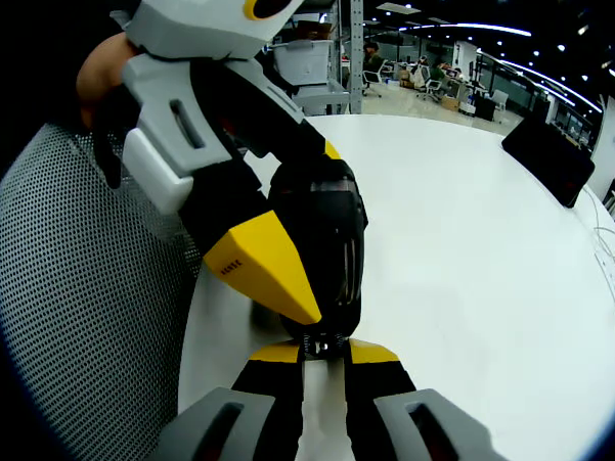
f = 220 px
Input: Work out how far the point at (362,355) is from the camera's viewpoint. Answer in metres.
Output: Around 0.083 m
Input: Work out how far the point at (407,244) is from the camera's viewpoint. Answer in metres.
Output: Around 0.168 m
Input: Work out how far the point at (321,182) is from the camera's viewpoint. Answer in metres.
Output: Around 0.094 m
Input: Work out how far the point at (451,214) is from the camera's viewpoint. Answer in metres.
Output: Around 0.189 m
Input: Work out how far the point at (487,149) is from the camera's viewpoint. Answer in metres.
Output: Around 0.311 m
